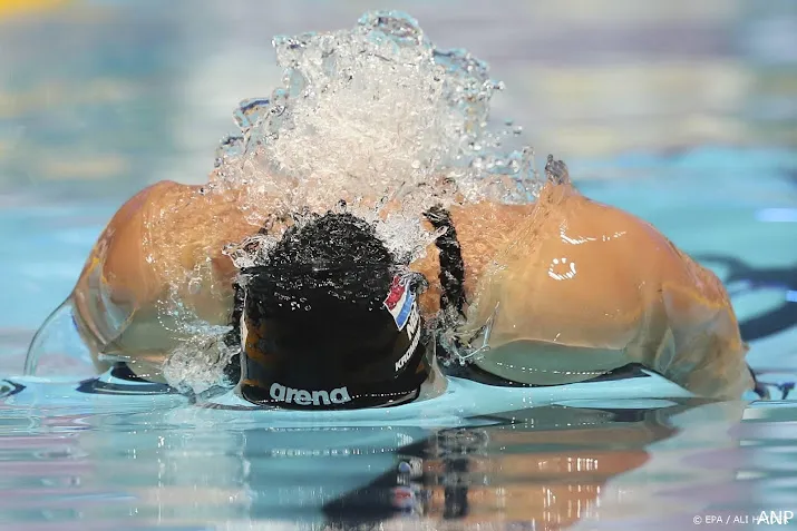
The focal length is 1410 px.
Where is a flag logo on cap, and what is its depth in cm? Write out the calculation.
Pixel: (399, 301)
Edges: (398, 275), (400, 328)
Size in pixels = √((400 - 398)² + (328 - 275)²) = 53 px
Real size ≈ 4.7 cm
Distance from the camera = focal length · real size / size in pixels = 1410 · 4.7 / 53 = 125.0 cm
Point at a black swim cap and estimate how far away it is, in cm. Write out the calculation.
Pixel: (333, 322)
Edges: (311, 219), (351, 406)
Size in pixels = √((351 - 311)² + (406 - 219)²) = 191 px
Real size ≈ 16.7 cm
Distance from the camera = focal length · real size / size in pixels = 1410 · 16.7 / 191 = 123.3 cm
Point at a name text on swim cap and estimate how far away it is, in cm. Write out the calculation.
Pixel: (309, 395)
Edges: (269, 393), (350, 397)
Size in pixels = √((350 - 269)² + (397 - 393)²) = 81 px
Real size ≈ 7.2 cm
Distance from the camera = focal length · real size / size in pixels = 1410 · 7.2 / 81 = 125.3 cm
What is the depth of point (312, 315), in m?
1.200
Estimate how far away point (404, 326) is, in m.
1.250
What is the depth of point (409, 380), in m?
1.287
